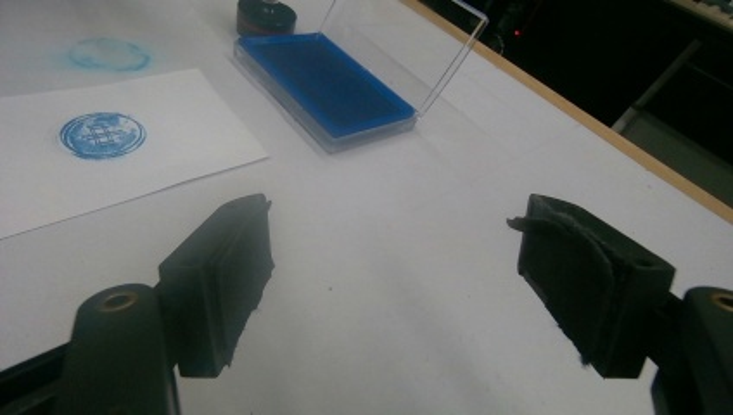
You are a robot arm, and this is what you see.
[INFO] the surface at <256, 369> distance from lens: 152 mm
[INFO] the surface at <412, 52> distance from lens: 345 mm
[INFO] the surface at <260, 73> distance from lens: 288 mm
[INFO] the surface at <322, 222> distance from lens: 215 mm
